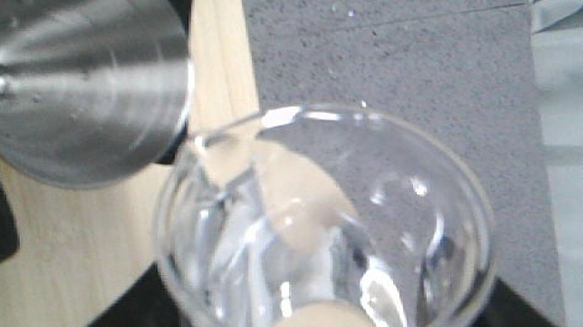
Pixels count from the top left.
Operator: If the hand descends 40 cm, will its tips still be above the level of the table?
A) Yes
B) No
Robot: B
